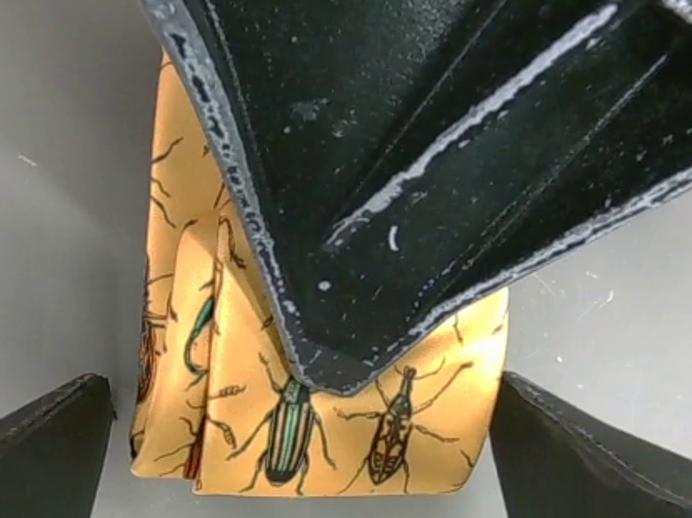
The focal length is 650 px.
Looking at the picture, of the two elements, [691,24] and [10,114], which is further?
[10,114]

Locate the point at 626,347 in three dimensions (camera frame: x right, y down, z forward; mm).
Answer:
(69, 22, 165)

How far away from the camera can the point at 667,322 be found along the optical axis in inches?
6.54

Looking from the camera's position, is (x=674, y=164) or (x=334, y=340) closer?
(x=674, y=164)

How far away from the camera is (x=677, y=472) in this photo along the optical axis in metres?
0.091

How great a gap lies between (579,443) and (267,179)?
0.063 metres

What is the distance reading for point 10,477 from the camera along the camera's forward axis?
0.309 feet

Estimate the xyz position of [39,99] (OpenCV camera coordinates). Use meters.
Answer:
(-0.070, -0.037, 0.145)

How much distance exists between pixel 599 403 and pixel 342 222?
10.6 cm

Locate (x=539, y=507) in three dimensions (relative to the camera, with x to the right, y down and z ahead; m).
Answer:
(0.035, 0.045, 0.117)

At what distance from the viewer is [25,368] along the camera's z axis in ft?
0.483

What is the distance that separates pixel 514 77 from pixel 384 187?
0.021 meters

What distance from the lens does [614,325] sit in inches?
6.48

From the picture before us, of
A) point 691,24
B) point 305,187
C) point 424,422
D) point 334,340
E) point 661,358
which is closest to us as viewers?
point 691,24

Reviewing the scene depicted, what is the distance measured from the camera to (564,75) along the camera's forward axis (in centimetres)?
7.5

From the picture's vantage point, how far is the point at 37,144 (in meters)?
0.146

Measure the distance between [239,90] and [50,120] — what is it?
3.58 inches

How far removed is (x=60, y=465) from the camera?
0.114 metres

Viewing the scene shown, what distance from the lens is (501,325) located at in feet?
0.427

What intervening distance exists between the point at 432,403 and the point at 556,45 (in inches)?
3.01

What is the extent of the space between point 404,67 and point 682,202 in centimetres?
11.6

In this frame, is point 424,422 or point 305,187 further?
point 424,422

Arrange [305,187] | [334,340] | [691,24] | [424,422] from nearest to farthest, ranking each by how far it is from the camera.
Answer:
[691,24], [305,187], [334,340], [424,422]
